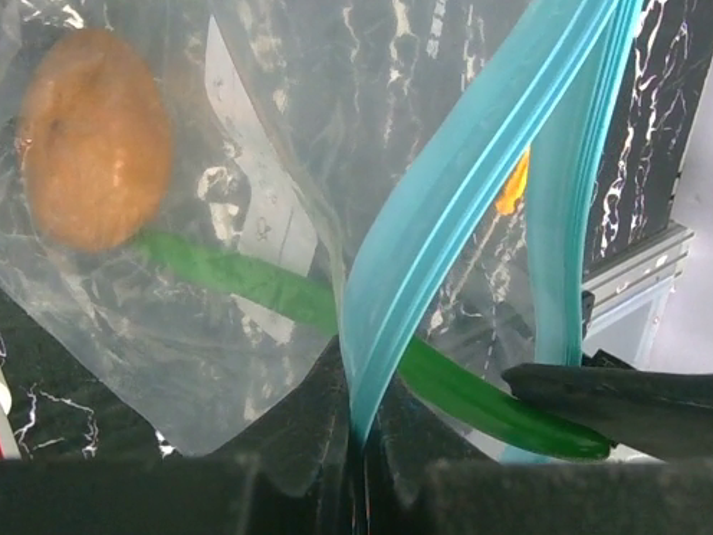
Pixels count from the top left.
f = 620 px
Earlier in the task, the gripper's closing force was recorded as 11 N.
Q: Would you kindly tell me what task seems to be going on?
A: The gripper seems to be moving a long green item into or out of a zip bag.
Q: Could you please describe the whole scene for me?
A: A clear plastic bag with a blue zip edge lies open over a dark surface with white marbling. A brownish-orange rounded item is seen through the plastic, and a long green item extends from the bag's interior out past its opening. Dark gripper parts are visible at the bottom and right of the view.
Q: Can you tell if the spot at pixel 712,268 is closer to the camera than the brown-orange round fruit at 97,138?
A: nope
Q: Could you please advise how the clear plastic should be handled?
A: Gently, without tearing it.
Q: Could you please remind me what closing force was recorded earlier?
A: It was 11 N.
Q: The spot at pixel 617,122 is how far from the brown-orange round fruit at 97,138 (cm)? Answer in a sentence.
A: I get 45.9 cm.
